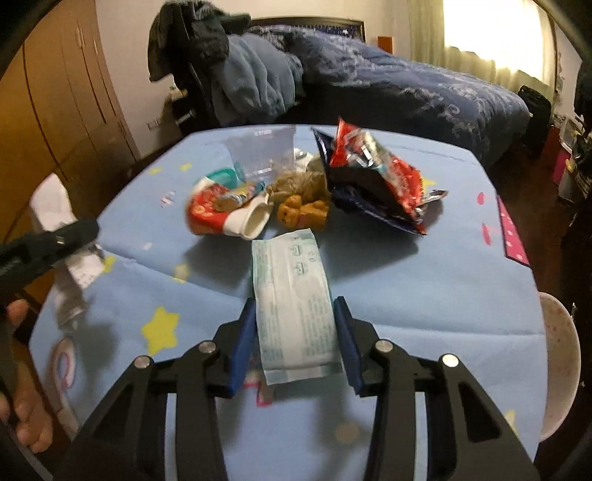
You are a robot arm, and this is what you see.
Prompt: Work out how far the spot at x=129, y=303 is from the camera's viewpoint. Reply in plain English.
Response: The camera sees the spot at x=129, y=303 at a depth of 158 millimeters.

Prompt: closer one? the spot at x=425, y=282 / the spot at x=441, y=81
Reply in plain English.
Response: Looking at the spot at x=425, y=282 and the spot at x=441, y=81, the camera sits closer to the spot at x=425, y=282.

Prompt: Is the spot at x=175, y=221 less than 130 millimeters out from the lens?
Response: no

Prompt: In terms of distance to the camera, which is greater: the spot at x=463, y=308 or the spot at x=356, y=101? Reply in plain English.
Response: From the camera's viewpoint, the farther of the spot at x=463, y=308 and the spot at x=356, y=101 is the spot at x=356, y=101.

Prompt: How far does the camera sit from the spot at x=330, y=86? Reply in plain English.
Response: Relative to the camera, the spot at x=330, y=86 sits at a depth of 620 millimeters.

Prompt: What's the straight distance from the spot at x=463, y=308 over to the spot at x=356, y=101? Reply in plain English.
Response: The spot at x=463, y=308 and the spot at x=356, y=101 sit about 668 millimeters from each other.

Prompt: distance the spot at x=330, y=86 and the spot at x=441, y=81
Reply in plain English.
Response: The straight-line distance between the spot at x=330, y=86 and the spot at x=441, y=81 is 368 millimeters.

